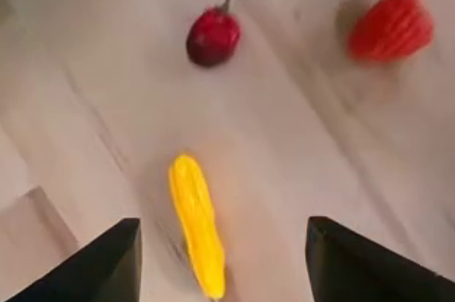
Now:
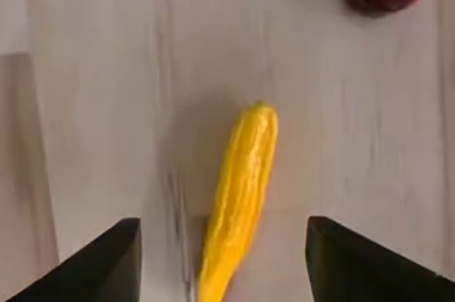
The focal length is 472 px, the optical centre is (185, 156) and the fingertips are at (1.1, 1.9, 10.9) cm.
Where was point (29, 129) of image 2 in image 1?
[61, 230]
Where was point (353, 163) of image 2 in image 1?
[265, 161]
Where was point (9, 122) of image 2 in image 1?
[48, 231]
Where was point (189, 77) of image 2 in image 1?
[133, 156]
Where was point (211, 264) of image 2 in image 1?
[200, 269]
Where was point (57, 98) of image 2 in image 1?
[66, 204]
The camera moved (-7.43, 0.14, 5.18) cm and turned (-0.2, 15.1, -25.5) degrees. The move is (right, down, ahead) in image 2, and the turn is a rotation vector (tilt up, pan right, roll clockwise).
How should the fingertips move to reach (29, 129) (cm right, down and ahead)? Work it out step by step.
Match in image 1: (61, 230)
Lens distortion: small
Without the rotation = (61, 230) rotated by (0.2, -15.1, 25.5) degrees = (-104, 140)
Disparity in x = -104 - 29 = -133 px
Pixels from centre = -104 - 185 = -289 px
Depth = (focal length × move right - pixels from centre × move ahead) / disparity = (472 × (-7.43) - (-289) × 5.18) / (-133) = (-3506.96 - (-1497.02)) / (-133) = -2009.94 / (-133) = 15.1 cm
Right of the camera = (x - centre x) × depth / focal length = (29 - 185) × 15.1 / 472 = -5.0 cm
Down from the camera = (y - centre y) × depth / focal length = (129 - 156) × 15.1 / 472 = -0.9 cm
Offset = (right, down, depth) - fingertips = (-5.0, -0.9, 15.1) - (1.1, 1.9, 10.9) = (-6.1, -2.8, 4.2) cm
Between the fingers? no
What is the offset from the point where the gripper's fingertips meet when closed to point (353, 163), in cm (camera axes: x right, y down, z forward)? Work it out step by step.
Match in image 1: (265, 161)
Lens distortion: small
Without the rotation = (265, 161) rotated by (0.2, -15.1, 25.5) degrees = (134, 166)
Disparity in x = 134 - 353 = -219 px
Pixels from centre = 134 - 185 = -51 px
Depth = (focal length × move right - pixels from centre × move ahead) / disparity = (472 × (-7.43) - (-51) × 5.18) / (-219) = (-3506.96 - (-264.18)) / (-219) = -3242.78 / (-219) = 14.8 cm
Right of the camera = (x - centre x) × depth / focal length = (353 - 185) × 14.8 / 472 = 5.3 cm
Down from the camera = (y - centre y) × depth / focal length = (163 - 156) × 14.8 / 472 = 0.2 cm
Offset = (right, down, depth) - fingertips = (5.3, 0.2, 14.8) - (1.1, 1.9, 10.9) = (4.2, -1.7, 3.9) cm
Between the fingers? no
